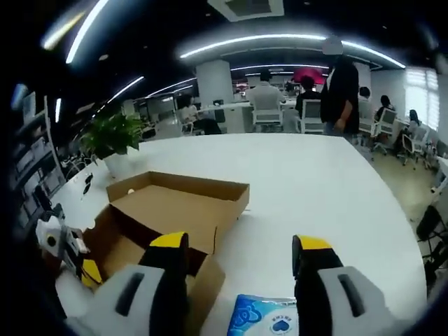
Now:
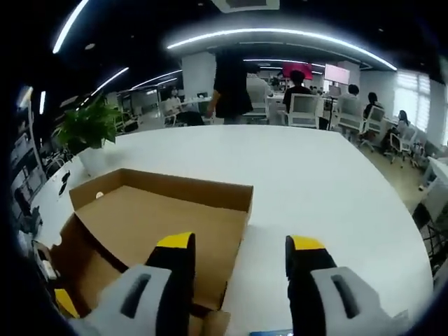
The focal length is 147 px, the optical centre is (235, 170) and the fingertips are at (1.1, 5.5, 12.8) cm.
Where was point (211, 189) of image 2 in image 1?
[217, 186]
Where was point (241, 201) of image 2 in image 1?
[238, 194]
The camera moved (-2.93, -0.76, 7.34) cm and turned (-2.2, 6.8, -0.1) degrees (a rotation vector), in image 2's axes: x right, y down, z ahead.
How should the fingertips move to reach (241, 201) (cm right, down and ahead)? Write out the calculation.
In image 1: (238, 194)
Lens distortion: too large to triangulate
Depth ≈ 20.2 cm
Right of the camera = (x - centre x) × depth / focal length = (241 - 235) × 20.2 / 147 = 0.8 cm
Down from the camera = (y - centre y) × depth / focal length = (201 - 170) × 20.2 / 147 = 4.3 cm
From the fingertips = (right, down, depth) - fingertips = (0.8, 4.3, 20.2) - (1.1, 5.5, 12.8) = (-0.3, -1.2, 7.4) cm
Between the fingers? no
